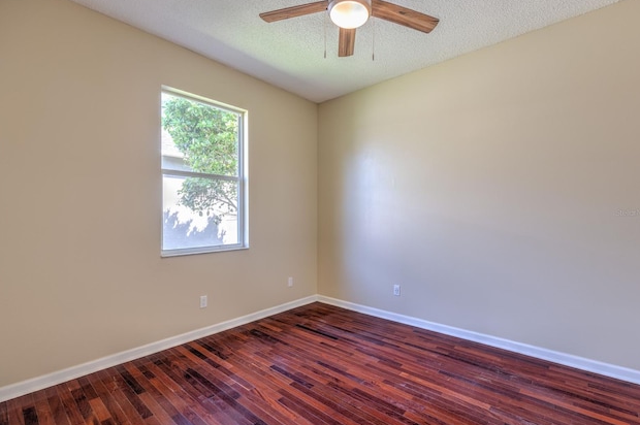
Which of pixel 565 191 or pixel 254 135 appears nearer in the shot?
pixel 565 191

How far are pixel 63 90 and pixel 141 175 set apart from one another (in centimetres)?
77

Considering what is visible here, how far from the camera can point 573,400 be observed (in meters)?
1.99

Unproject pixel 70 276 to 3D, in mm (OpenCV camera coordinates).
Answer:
(-1826, 472, 2269)

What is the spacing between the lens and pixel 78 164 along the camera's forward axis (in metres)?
2.31

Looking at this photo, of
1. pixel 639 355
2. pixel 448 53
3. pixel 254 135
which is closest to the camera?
pixel 639 355

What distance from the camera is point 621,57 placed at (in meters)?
2.23

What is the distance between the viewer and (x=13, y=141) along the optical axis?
2034mm

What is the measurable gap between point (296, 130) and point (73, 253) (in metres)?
2.69

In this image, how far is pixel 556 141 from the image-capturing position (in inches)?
98.0

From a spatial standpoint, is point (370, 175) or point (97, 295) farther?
point (370, 175)

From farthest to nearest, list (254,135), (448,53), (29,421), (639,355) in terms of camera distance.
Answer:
1. (254,135)
2. (448,53)
3. (639,355)
4. (29,421)

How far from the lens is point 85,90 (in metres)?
2.34

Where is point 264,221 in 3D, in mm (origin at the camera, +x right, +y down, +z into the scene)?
(-654, 103, 3655)

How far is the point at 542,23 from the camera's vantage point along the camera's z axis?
2.48m

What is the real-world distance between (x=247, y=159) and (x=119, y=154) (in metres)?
1.26

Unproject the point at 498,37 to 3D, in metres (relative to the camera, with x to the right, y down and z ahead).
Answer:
(1.56, -1.53, 2.69)

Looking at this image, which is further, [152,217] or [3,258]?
[152,217]

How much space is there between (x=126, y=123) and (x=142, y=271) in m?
1.25

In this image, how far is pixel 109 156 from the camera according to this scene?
2451mm

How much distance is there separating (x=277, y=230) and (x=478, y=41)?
2825 mm

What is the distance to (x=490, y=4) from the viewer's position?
89.2 inches

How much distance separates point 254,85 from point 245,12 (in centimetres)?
116
